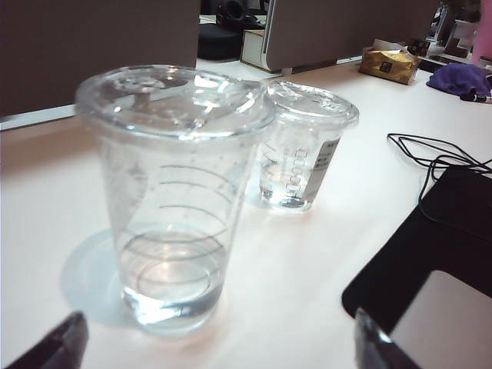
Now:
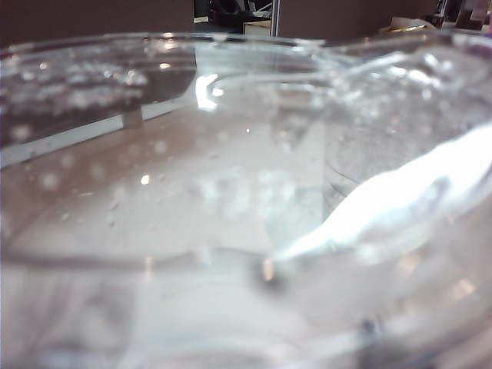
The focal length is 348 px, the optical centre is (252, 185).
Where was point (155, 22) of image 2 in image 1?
[168, 27]
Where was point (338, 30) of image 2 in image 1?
[325, 45]
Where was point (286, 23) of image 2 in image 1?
[277, 35]
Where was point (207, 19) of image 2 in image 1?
[215, 21]
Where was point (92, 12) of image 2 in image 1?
[122, 16]
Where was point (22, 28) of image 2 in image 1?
[73, 24]
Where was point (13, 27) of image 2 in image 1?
[67, 22]
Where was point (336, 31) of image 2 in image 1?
[323, 46]
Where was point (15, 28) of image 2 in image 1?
[68, 23]
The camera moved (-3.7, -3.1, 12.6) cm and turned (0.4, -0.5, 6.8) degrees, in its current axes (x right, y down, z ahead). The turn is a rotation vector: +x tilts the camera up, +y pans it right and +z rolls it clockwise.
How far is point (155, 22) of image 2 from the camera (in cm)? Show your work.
Match in image 1: (168, 27)
Lens distortion: small
With the camera's turn undone = (168, 27) rotated by (-0.4, 0.5, -6.8) degrees = (154, 41)
Parallax in y = 41 - 22 = 19 px
Pixels from centre = 41 - 185 = -144 px
Depth = (focal length · move down - pixels from centre · move ahead) / parallax = (348 · (-3.1) - (-144) · 12.6) / 19 = (-1078.8 - (-1814.4)) / 19 = 735.6 / 19 = 38.7 cm
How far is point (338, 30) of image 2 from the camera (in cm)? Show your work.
Match in image 1: (325, 45)
Lens distortion: small
With the camera's turn undone = (325, 45) rotated by (-0.4, 0.5, -6.8) degrees = (311, 40)
Parallax in x = 311 - 338 = -27 px
Pixels from centre = 311 - 252 = 59 px
Depth = (focal length · move right - pixels from centre · move ahead) / parallax = (348 · (-3.7) - 59 · 12.6) / (-27) = (-1287.6 - 743.4) / (-27) = -2031 / (-27) = 75.2 cm
